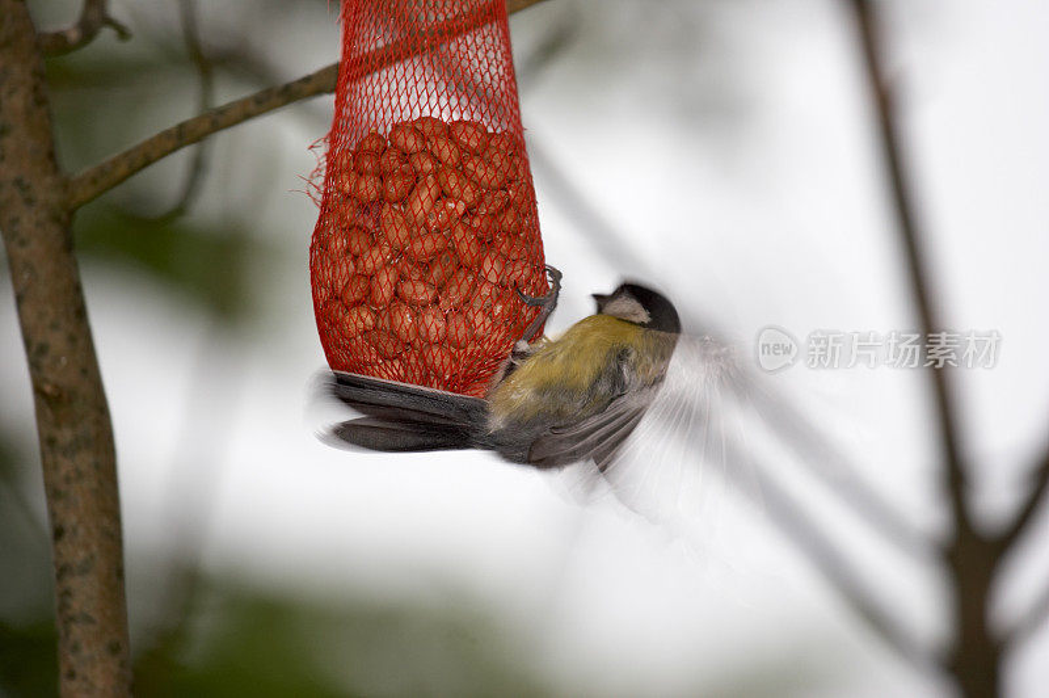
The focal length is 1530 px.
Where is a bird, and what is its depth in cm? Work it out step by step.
Position in the image: (531, 392)
Endpoints: (329, 442), (673, 353)
Size in pixels = sqrt((673 - 329)**2 + (442 - 353)**2) = 355 px
Actual size ~ 13.3 cm
Distance = focal length * actual size / size in pixels = 1530 * 13.3 / 355 = 57.3 cm
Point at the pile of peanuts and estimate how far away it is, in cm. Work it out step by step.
Position in the image: (426, 253)
Endpoints: (405, 379), (450, 122)
Size in pixels = sqrt((450 - 405)**2 + (379 - 122)**2) = 261 px
Actual size ~ 9.2 cm
Distance = focal length * actual size / size in pixels = 1530 * 9.2 / 261 = 53.9 cm
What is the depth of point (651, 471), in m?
0.537
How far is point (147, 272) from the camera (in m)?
0.842
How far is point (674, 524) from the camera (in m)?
0.520
